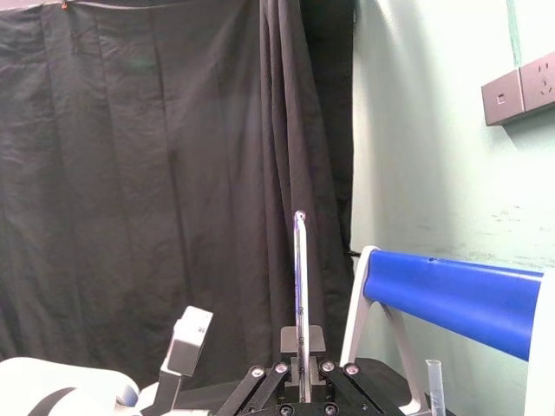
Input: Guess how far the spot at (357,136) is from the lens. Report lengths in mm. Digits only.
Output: 1322
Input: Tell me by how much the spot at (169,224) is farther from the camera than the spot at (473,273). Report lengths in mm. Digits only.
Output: 846
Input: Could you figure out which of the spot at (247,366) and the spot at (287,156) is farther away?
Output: spot at (247,366)
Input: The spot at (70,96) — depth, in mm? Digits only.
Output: 1168
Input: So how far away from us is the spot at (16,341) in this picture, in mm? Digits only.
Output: 1149
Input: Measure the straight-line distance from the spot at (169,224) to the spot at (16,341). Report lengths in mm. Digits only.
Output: 649
